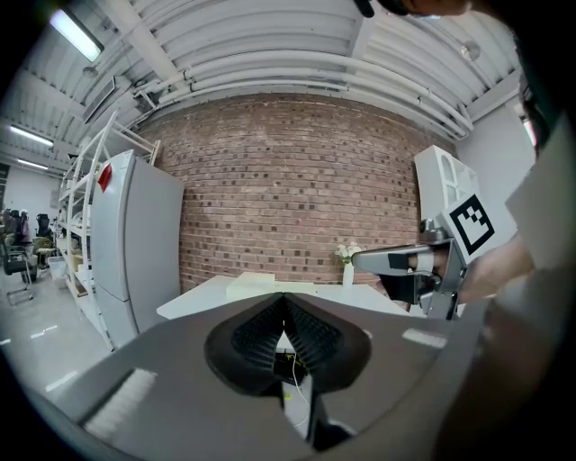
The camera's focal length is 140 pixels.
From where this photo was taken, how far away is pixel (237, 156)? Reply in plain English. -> Measured from the camera, pixel (237, 156) is 1047 mm away.
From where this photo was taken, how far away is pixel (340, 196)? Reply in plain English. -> Measured from the camera, pixel (340, 196) is 1023 mm away.
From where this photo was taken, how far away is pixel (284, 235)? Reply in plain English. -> Measured from the camera, pixel (284, 235) is 1021 mm away.
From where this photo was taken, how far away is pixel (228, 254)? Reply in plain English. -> Measured from the camera, pixel (228, 254) is 1026 mm away.
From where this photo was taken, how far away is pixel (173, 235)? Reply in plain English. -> Measured from the camera, pixel (173, 235) is 898 mm away.
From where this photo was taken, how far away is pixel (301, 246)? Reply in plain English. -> Measured from the camera, pixel (301, 246) is 1017 mm away.
